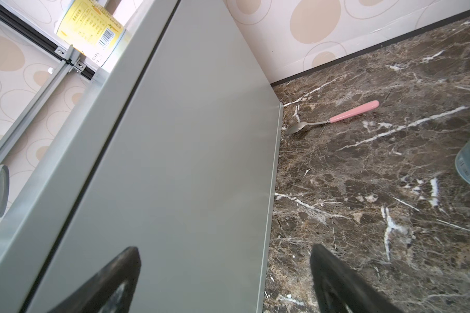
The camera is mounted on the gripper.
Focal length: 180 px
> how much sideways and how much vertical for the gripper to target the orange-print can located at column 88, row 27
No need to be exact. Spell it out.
Left: nineteen centimetres / up: thirteen centimetres
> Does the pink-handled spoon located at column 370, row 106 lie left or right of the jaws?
Right
